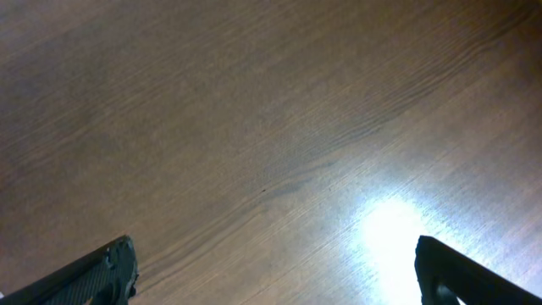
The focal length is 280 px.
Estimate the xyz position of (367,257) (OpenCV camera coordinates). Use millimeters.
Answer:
(119, 127, 328)

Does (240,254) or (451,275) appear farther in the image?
(240,254)

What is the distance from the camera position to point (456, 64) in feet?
1.16

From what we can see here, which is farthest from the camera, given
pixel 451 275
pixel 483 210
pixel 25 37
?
pixel 483 210

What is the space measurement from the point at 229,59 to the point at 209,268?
232mm

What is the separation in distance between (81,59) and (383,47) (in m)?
0.34

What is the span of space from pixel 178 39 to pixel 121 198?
0.18 metres

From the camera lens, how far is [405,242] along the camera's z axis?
0.34m

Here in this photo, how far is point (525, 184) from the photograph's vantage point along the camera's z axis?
1.202 feet

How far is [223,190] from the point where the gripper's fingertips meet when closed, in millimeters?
214

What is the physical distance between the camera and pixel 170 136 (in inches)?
11.61

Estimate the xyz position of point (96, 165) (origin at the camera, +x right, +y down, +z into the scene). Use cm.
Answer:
(-17.8, 1.5, 28.2)

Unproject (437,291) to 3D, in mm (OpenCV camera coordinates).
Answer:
(51, 42, 83)

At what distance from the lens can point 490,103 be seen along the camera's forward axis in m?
0.36

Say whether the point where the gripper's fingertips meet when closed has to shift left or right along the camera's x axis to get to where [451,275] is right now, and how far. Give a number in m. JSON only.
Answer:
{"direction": "right", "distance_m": 0.051}

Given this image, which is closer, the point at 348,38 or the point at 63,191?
the point at 63,191

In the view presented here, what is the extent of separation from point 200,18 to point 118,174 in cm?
19.0

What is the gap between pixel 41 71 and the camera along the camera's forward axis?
276 mm

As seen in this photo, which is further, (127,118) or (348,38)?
(348,38)

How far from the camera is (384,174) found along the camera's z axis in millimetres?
334

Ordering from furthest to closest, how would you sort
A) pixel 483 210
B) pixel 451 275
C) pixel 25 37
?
pixel 483 210, pixel 25 37, pixel 451 275

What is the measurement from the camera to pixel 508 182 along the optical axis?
0.36 meters

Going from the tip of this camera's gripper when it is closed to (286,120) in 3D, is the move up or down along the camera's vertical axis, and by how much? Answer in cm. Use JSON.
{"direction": "up", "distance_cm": 7.0}

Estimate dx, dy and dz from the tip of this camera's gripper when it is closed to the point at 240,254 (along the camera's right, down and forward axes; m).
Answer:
(-0.030, 0.079, 0.209)

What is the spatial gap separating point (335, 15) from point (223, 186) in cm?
24.2

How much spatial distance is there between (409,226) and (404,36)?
0.24m

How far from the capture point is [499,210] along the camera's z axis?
35.9 centimetres
